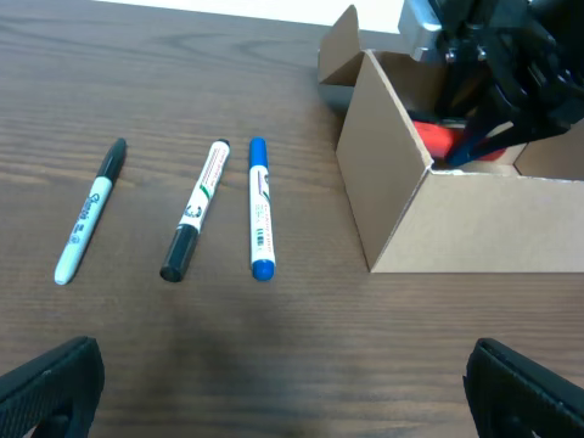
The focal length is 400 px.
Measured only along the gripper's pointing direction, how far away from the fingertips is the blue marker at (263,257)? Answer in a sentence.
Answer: Moving straight along its axis, the tool tip reaches the level of the blue marker after 15.0 cm.
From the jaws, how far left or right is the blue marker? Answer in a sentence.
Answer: Laterally, the blue marker lies away from the gripper tips by 1.1 cm to the left.
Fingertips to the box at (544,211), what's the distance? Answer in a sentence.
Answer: The gap from the gripper tips to the box is around 22.0 cm.
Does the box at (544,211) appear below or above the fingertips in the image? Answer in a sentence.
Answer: In the image, the box at (544,211) is above the fingertips.
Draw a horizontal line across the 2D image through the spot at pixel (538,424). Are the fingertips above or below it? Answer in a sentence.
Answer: The fingertips appear above the spot at pixel (538,424) in the 2D image.
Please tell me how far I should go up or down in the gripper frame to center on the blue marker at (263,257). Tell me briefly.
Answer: It's 6.3 cm down.
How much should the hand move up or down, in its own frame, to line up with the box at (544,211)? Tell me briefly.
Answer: You'd move 2.8 cm down.
